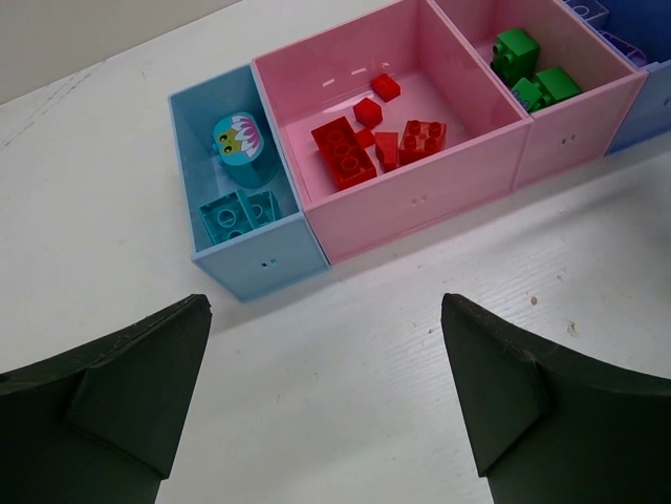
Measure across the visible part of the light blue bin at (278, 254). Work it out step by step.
Actual size ≈ 18.0 cm
Opposite edges: (191, 87), (271, 291)
Apparent size = √((271 − 191)² + (291 − 87)²) = 219 px
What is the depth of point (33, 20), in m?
0.46
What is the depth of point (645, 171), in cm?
29.5
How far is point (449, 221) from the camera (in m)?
0.31
